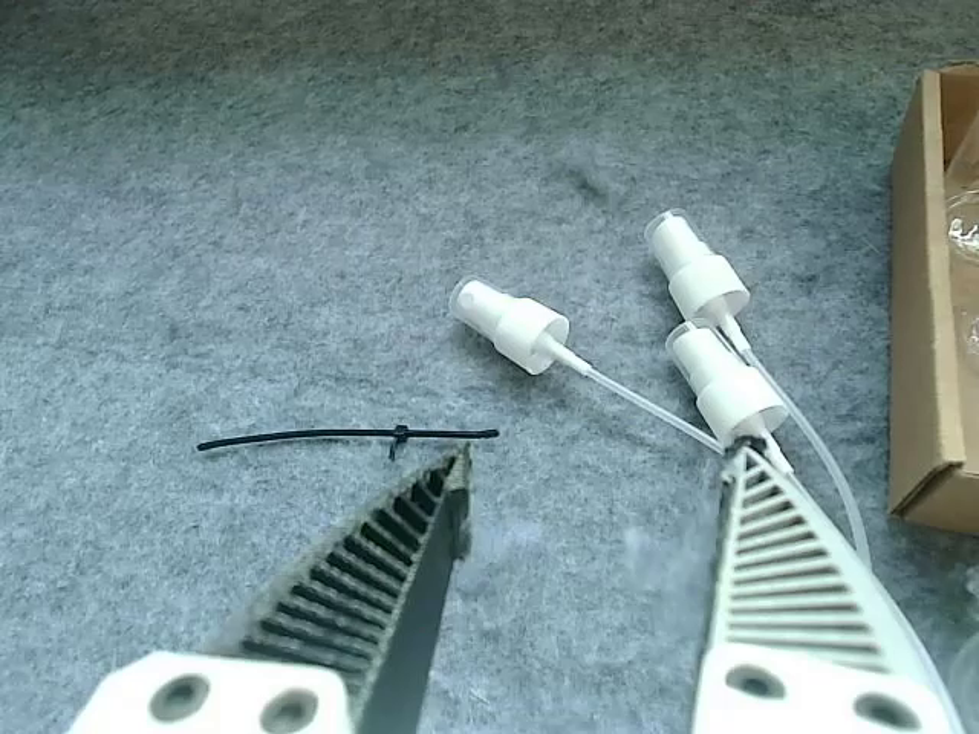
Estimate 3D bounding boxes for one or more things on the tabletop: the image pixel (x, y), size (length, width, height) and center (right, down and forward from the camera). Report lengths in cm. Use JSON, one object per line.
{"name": "white spray nozzle", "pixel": [733, 396], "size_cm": [4.4, 2.1, 2.1], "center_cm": [7.2, 0.6, 22.2]}
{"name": "white spray nozzle", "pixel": [526, 332], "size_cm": [5.6, 2.0, 2.2], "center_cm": [0.9, -1.1, 24.3]}

